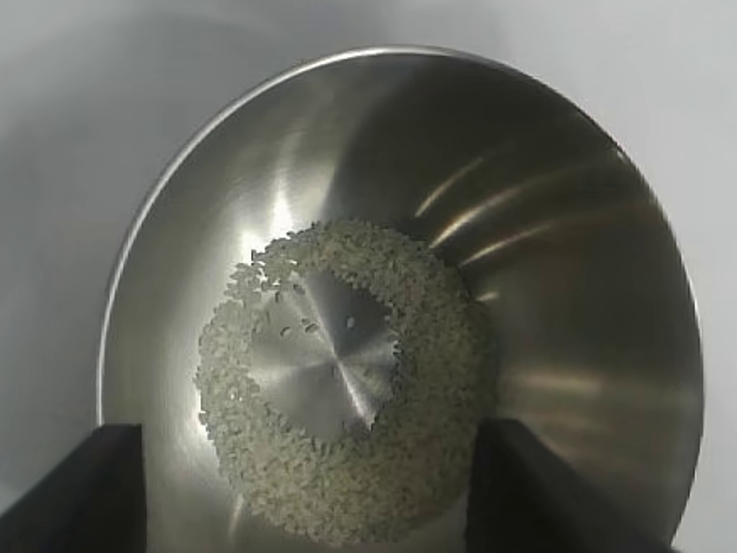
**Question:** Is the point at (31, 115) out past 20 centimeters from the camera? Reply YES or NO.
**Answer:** YES

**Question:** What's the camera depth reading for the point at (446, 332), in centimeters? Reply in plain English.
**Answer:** In camera coordinates, the point at (446, 332) has a depth of 36.1 centimeters.

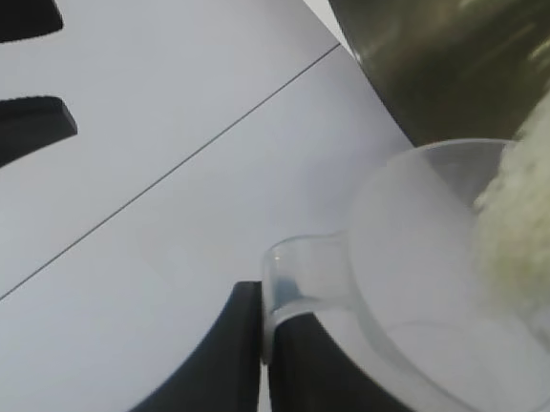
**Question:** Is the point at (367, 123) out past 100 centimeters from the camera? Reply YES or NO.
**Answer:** NO

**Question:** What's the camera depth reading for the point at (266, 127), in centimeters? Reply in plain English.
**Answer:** In camera coordinates, the point at (266, 127) has a depth of 50.3 centimeters.

